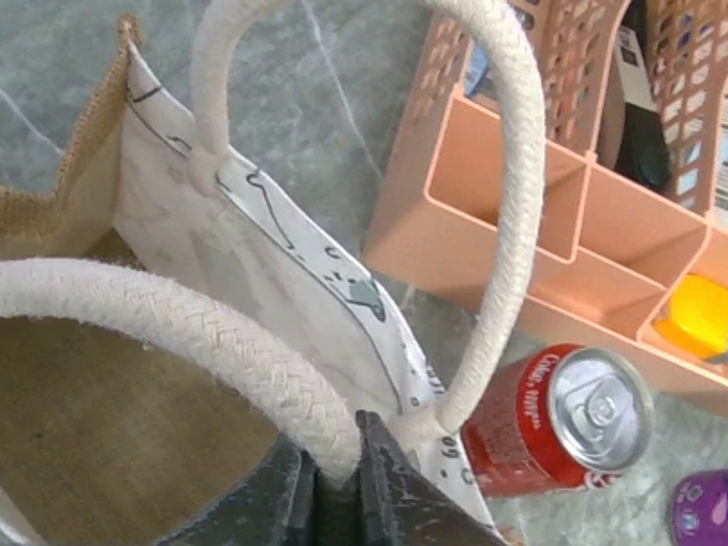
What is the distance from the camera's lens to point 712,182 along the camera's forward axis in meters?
0.41

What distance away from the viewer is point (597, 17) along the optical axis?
449 mm

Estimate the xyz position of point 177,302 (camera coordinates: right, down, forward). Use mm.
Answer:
(-29, 5, 107)

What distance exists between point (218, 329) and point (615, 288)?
1.149ft

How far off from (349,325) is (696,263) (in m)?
0.27

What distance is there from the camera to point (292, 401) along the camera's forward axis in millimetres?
110

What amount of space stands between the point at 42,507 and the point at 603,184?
323 millimetres

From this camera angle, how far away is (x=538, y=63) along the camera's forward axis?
1.650 ft

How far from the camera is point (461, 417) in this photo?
0.685 ft

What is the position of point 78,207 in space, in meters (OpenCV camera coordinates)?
(-0.111, -0.025, 0.274)

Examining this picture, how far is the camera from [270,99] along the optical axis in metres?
0.43

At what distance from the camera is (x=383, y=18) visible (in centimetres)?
47.8

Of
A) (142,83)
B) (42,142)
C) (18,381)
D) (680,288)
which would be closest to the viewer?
(142,83)

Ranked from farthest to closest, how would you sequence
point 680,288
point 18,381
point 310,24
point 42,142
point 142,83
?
1. point 310,24
2. point 680,288
3. point 42,142
4. point 18,381
5. point 142,83

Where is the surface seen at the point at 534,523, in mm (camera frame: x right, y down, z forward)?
(97, 143, 392)

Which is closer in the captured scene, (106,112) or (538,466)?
(106,112)

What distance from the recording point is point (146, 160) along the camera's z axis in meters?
0.27

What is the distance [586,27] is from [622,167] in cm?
9.3

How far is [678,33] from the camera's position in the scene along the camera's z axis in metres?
0.51

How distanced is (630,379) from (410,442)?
13.0 cm

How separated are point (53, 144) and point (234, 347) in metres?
0.31

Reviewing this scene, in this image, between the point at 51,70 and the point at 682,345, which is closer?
the point at 51,70

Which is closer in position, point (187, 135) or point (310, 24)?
point (187, 135)
